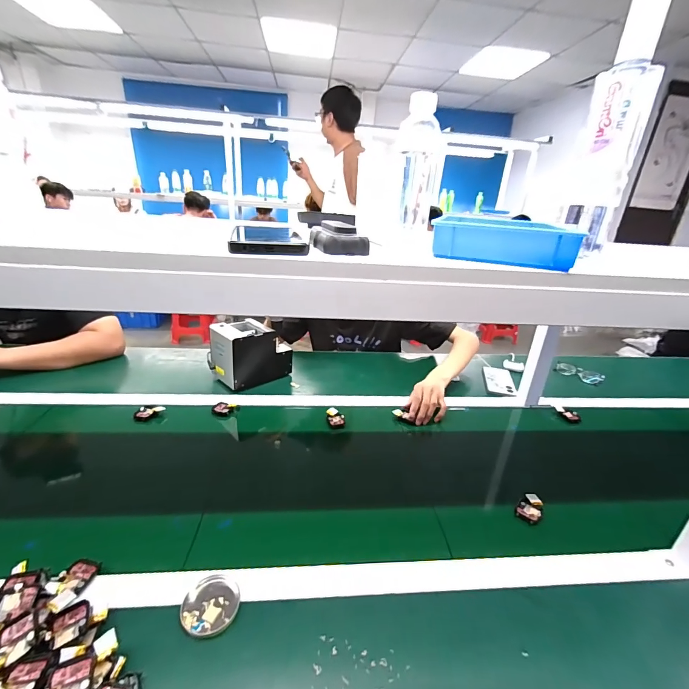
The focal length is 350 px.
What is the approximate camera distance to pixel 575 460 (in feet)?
2.902

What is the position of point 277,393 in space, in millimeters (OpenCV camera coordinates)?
(-180, 133, 928)

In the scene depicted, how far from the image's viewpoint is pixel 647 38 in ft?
2.076

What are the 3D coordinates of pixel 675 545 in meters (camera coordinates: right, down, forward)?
(0.515, 0.313, 0.539)

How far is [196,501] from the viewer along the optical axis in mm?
1082

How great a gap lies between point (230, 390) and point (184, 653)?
556mm

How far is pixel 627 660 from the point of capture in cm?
40.4

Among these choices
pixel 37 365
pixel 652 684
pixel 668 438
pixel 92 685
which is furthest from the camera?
pixel 37 365

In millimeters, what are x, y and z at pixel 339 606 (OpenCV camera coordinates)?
(-6, 327, 431)

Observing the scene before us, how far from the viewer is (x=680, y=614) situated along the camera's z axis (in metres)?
0.462

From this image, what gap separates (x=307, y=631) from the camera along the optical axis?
0.405 m

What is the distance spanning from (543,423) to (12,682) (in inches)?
41.04

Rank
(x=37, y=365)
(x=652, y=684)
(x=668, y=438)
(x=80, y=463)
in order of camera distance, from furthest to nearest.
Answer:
(x=80, y=463) > (x=37, y=365) > (x=668, y=438) > (x=652, y=684)

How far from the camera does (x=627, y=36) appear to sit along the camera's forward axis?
658mm

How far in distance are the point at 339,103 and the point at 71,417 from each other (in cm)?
176.3

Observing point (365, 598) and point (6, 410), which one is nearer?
point (365, 598)

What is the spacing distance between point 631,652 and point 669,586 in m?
0.147

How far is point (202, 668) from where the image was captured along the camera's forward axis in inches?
14.71

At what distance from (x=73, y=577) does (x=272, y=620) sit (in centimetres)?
25.8

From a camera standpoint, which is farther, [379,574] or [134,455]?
[134,455]

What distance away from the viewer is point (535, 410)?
93.6 centimetres

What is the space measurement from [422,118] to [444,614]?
71.5cm
